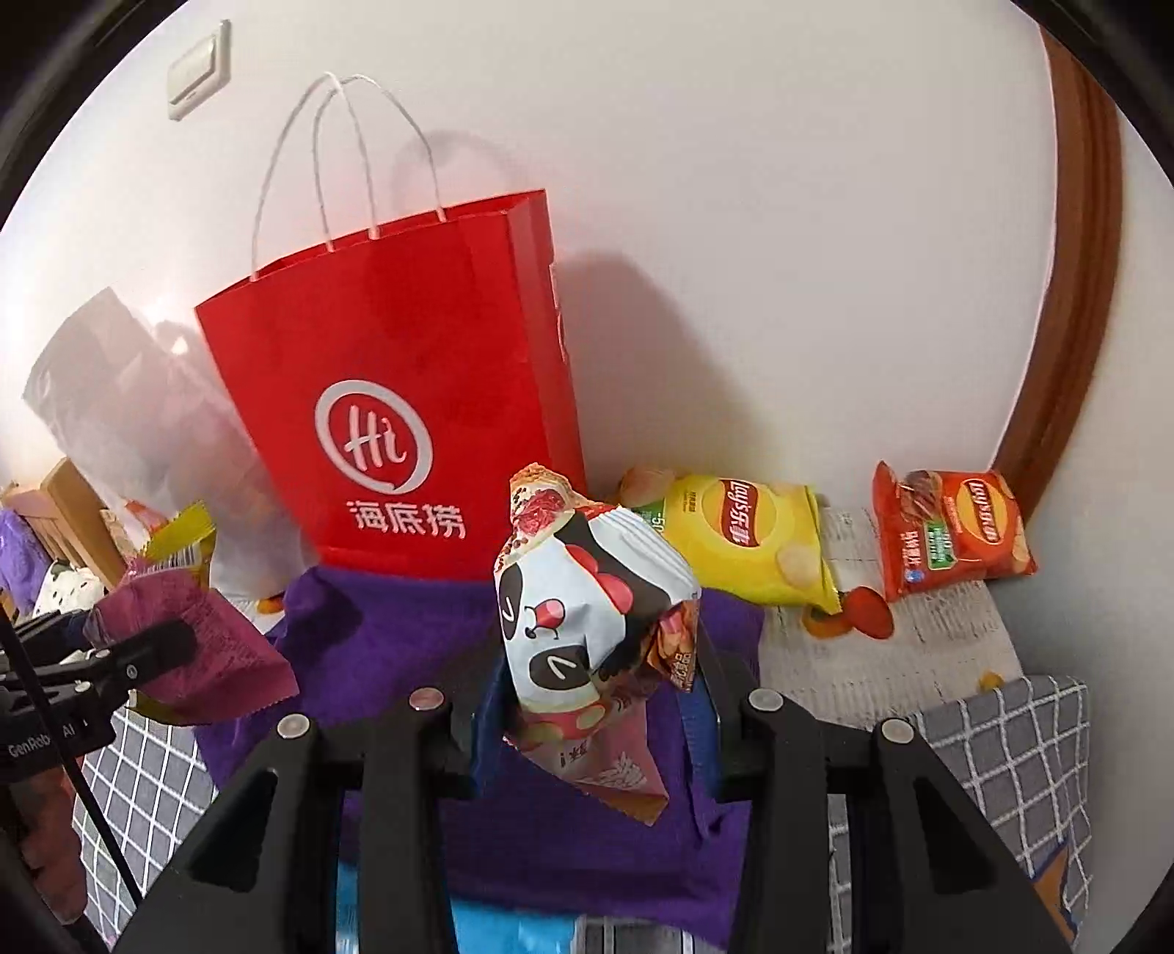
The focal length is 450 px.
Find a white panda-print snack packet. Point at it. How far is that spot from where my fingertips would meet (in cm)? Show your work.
Where the fingertips would meet: pixel (599, 624), depth: about 12.9 cm
White panda-print snack packet: pixel (596, 601), depth: about 8.6 cm
Forward = object depth - fingertip depth = 8.6 - 12.9 = -4.3 cm
Right of the fingertips: about -0.1 cm
Down from the fingertips: about -1.7 cm
Straight-line distance = sqrt(forward^2 + right^2 + down^2) = sqrt((-4.3)^2 + (-0.1)^2 + (-1.7)^2) = 4.6 cm
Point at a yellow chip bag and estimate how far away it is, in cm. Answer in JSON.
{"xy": [748, 538], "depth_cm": 32.2}
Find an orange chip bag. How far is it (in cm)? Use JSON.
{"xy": [943, 525], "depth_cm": 30.7}
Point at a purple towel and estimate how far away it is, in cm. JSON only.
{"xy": [360, 641], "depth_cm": 31.2}
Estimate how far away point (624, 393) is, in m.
0.355
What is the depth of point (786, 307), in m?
0.300
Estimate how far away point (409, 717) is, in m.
0.070
